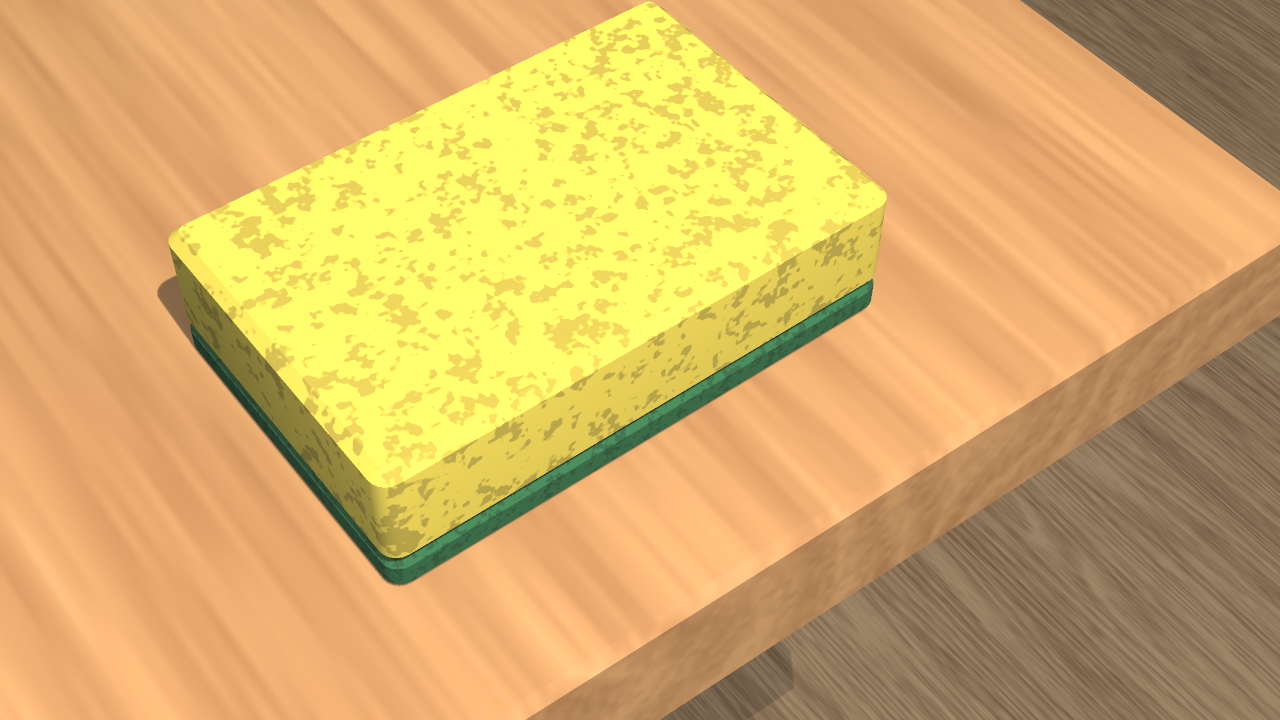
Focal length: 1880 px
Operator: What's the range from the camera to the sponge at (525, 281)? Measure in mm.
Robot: 295 mm
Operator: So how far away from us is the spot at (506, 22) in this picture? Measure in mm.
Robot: 380 mm
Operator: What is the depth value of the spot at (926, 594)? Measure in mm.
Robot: 1272 mm
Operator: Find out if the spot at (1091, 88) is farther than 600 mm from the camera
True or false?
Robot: false
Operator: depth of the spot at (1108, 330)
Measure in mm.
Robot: 327 mm
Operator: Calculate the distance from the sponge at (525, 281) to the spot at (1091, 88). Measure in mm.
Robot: 135 mm
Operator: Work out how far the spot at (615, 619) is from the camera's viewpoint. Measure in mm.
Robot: 287 mm
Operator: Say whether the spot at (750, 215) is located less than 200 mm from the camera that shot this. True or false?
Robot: false
